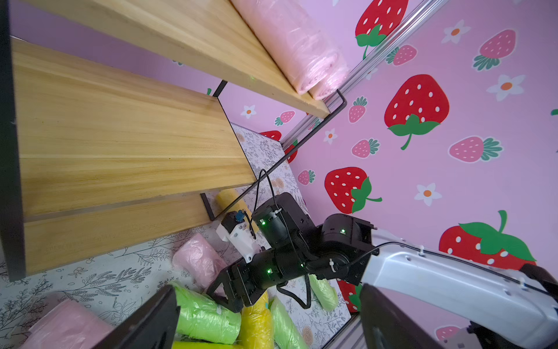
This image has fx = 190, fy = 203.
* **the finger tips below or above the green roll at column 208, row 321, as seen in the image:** above
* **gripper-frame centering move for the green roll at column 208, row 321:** 101 mm left, 236 mm down
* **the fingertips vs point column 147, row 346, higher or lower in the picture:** higher
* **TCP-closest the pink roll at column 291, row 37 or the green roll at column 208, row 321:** the pink roll
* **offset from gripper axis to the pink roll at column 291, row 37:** 19 mm right, 120 mm up
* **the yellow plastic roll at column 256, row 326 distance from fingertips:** 340 mm
